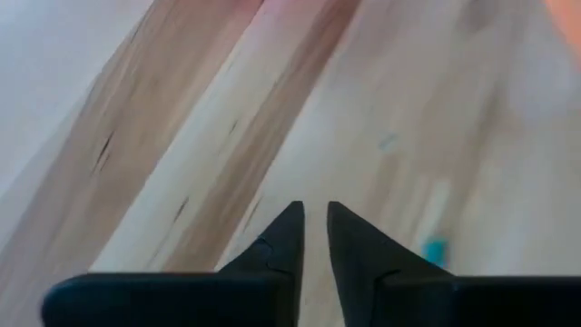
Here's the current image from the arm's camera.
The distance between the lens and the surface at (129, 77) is 13.4 cm.
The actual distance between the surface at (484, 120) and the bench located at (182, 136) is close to 16.2 cm.
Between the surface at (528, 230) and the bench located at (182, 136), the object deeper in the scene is the surface at (528, 230).
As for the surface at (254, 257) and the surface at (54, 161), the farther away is the surface at (54, 161).
